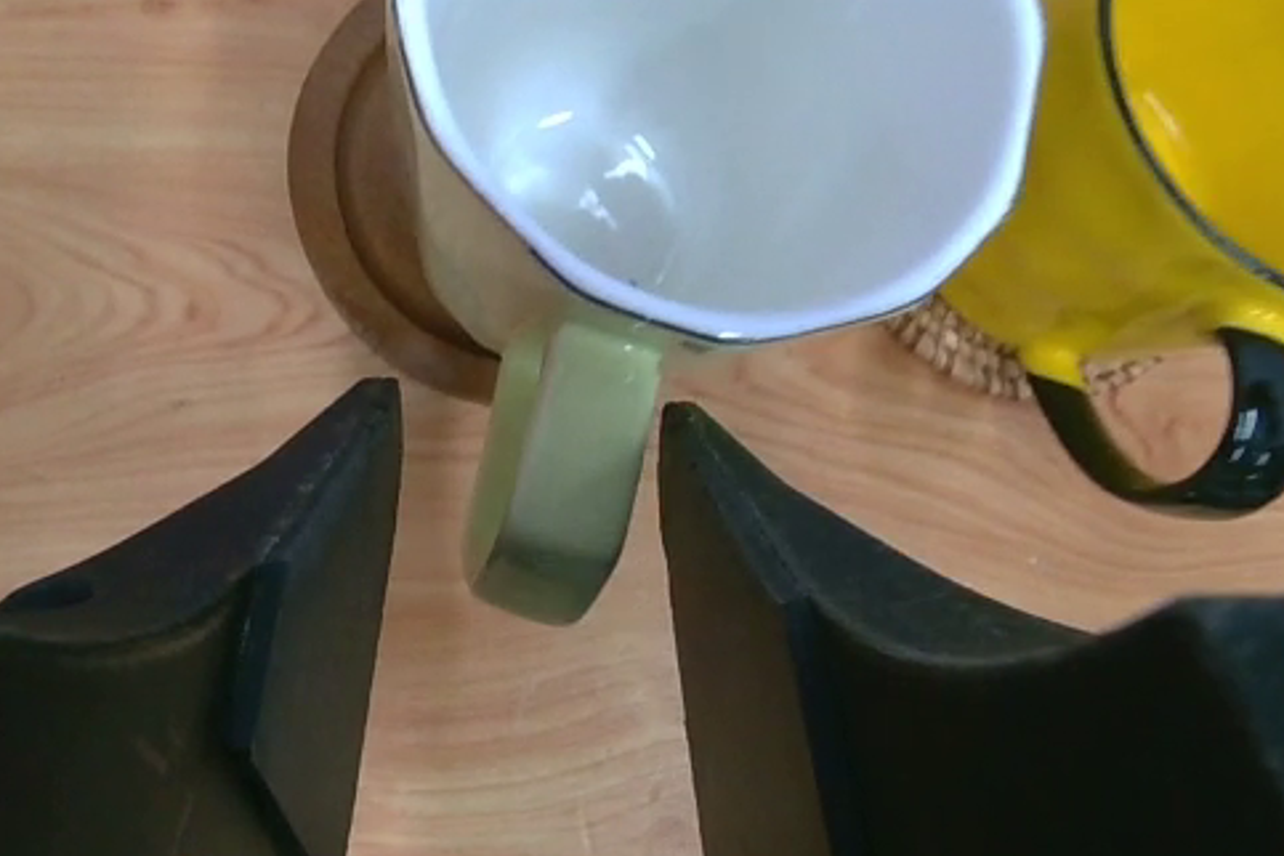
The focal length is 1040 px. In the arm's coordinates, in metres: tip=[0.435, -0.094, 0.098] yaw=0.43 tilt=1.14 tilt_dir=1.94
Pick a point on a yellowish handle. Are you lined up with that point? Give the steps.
Yellowish handle: pixel (578, 386)
Spot straight below the gripper: (527, 417)
Offset right in the image ~ 0.003 m
Offset up in the image ~ 0.001 m
Image right, in the arm's axes = (cos(yaw), sin(yaw)) = (cos(0.43), sin(0.43)) = (0.909, 0.417)
Image up, in the arm's axes = (-sin(yaw), cos(yaw)) = (-0.417, 0.909)
Move = offset right * image right + offset up * image up = 0.003 * (0.909, 0.417) + 0.001 * (-0.417, 0.909) = (0.002, 0.002) m
Target = tip + move = (0.435, -0.094) + (0.002, 0.002) = (0.437, -0.092) m
Length of the move = sqrt(0.002**2 + 0.002**2) = 0.003 m
Lined up (within 0.02 m)? 0.003 < 0.02, so yes
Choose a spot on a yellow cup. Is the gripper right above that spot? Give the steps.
Yellow cup: pixel (1186, 214)
Spot straight below the gripper: (527, 417)
Offset right in the image ~ 0.103 m
Offset up in the image ~ 0.035 m
Image right, in the arm's axes = (cos(yaw), sin(yaw)) = (cos(0.43), sin(0.43)) = (0.909, 0.417)
Image up, in the arm's axes = (-sin(yaw), cos(yaw)) = (-0.417, 0.909)
Move = offset right * image right + offset up * image up = 0.103 * (0.909, 0.417) + 0.035 * (-0.417, 0.909) = (0.079, 0.075) m
Target = tip + move = (0.435, -0.094) + (0.079, 0.075) = (0.514, -0.019) m
Length of the move = sqrt(0.079**2 + 0.075**2) = 0.109 m
Lined up (within 0.02 m)? 0.109 >= 0.02, so no
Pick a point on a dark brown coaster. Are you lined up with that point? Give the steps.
Dark brown coaster: pixel (346, 160)
Spot straight below the gripper: (527, 417)
Offset right in the image ~ -0.034 m
Offset up in the image ~ 0.066 m
Image right, in the arm's axes = (cos(yaw), sin(yaw)) = (cos(0.43), sin(0.43)) = (0.909, 0.417)
Image up, in the arm's axes = (-sin(yaw), cos(yaw)) = (-0.417, 0.909)
Move = offset right * image right + offset up * image up = -0.034 * (0.909, 0.417) + 0.066 * (-0.417, 0.909) = (-0.058, 0.046) m
Target = tip + move = (0.435, -0.094) + (-0.058, 0.046) = (0.377, -0.048) m
Length of the move = sqrt((-0.058)**2 + 0.046**2) = 0.074 m
Lined up (within 0.02 m)? 0.074 >= 0.02, so no
